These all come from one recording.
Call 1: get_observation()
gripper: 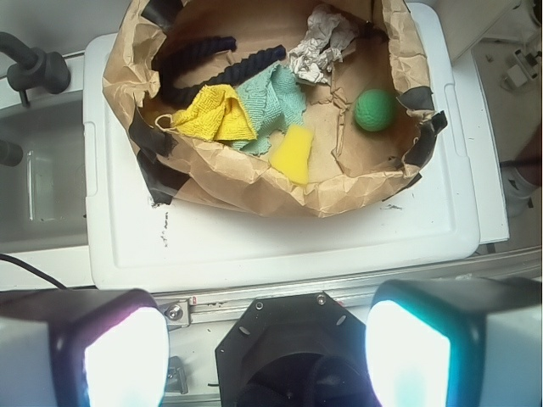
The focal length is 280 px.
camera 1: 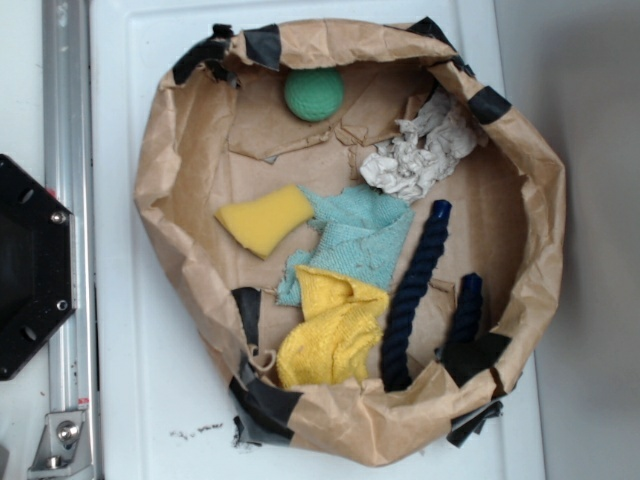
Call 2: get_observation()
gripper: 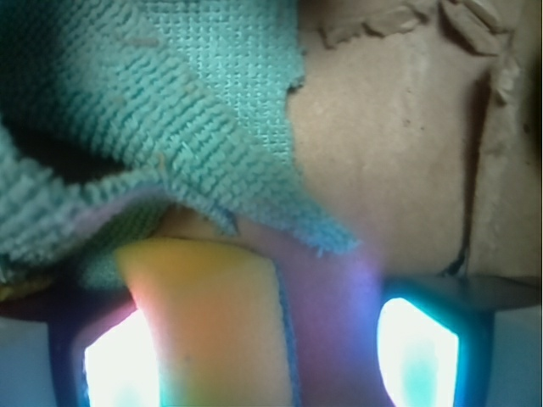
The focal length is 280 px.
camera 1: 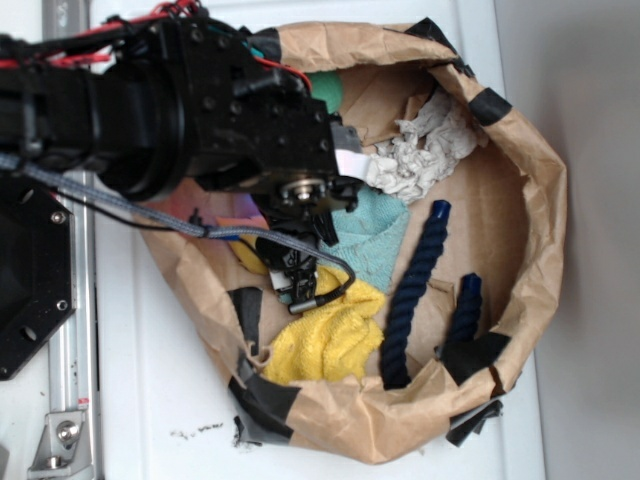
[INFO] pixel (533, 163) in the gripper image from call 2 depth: 2.2 inches
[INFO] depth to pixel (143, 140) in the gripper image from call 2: 2.1 inches
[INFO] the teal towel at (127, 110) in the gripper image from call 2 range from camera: 2.0 inches
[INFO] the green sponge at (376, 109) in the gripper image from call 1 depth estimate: 10.2 inches
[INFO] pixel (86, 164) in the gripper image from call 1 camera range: 12.1 inches
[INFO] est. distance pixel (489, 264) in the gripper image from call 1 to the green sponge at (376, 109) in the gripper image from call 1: 8.0 inches
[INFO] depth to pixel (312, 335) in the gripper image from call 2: 2.5 inches
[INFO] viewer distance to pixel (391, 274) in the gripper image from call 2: 2.4 inches
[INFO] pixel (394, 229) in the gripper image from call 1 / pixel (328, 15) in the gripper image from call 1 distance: 8.7 inches
